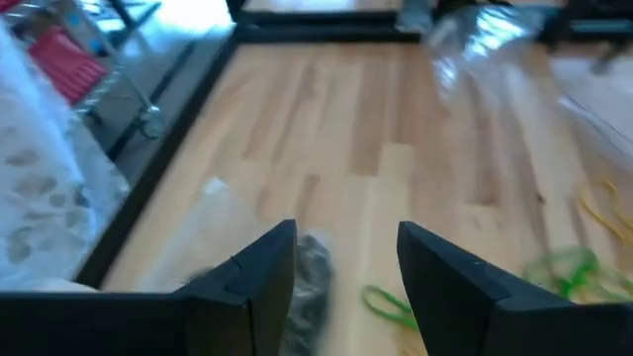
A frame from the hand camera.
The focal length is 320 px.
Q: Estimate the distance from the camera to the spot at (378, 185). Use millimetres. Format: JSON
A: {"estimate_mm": 366}
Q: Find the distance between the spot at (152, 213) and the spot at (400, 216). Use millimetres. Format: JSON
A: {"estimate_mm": 290}
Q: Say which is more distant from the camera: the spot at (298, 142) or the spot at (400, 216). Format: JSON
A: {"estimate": "spot at (298, 142)"}
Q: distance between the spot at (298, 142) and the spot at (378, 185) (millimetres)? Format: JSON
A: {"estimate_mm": 123}
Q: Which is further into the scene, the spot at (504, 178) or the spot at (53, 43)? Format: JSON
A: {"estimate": "spot at (53, 43)"}
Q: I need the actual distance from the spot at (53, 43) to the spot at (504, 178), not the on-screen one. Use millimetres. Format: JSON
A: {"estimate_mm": 1621}
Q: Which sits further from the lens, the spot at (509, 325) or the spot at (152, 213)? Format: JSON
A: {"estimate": "spot at (152, 213)"}
